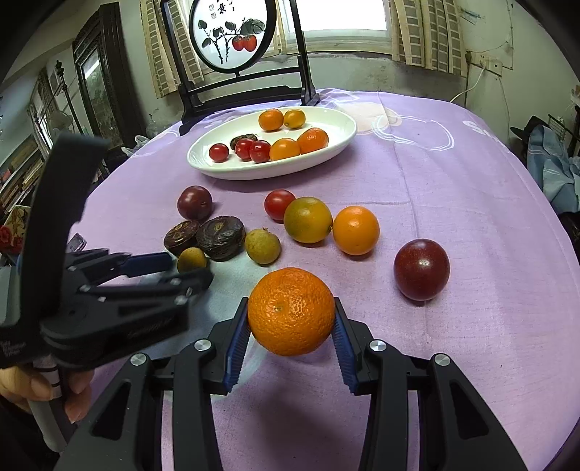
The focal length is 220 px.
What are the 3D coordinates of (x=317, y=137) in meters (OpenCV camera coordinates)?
(0.032, -0.133, 0.248)

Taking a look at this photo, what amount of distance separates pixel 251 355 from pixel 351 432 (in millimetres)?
82

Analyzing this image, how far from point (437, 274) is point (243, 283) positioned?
14.2 cm

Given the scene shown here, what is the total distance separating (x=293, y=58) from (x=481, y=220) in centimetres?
110.8

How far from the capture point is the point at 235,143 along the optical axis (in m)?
0.30

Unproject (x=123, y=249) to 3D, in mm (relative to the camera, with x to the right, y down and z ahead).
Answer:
(-216, 3, 229)

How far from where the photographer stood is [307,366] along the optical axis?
0.411 feet

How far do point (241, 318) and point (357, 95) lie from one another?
0.57 m

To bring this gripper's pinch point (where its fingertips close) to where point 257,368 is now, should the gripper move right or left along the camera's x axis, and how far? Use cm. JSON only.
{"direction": "left", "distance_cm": 2.3}

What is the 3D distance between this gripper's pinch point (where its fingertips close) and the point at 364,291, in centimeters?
5.7

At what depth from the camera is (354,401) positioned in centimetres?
10.5

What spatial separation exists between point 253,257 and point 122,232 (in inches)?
9.01

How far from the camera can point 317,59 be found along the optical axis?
0.79 metres

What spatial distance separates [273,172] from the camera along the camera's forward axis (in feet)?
0.76

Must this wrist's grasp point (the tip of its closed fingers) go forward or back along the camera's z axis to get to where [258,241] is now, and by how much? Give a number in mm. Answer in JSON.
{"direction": "forward", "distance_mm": 42}

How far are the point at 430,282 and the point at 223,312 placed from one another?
14.7 cm

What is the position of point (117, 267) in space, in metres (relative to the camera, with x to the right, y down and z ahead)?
(-0.142, 0.017, 0.142)

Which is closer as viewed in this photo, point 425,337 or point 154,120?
point 425,337

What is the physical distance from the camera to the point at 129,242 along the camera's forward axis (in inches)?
9.28

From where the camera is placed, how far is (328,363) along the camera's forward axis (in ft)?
0.41

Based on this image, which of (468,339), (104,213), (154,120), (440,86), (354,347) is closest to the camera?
(354,347)

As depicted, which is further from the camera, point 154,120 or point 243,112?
point 154,120

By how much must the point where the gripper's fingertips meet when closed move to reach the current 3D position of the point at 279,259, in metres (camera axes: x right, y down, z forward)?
(-0.011, -0.026, 0.055)

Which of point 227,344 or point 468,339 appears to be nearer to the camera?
point 227,344

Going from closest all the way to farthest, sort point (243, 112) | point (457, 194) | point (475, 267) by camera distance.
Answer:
point (475, 267), point (457, 194), point (243, 112)

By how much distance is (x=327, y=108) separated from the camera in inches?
13.41

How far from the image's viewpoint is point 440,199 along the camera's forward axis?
0.647 ft
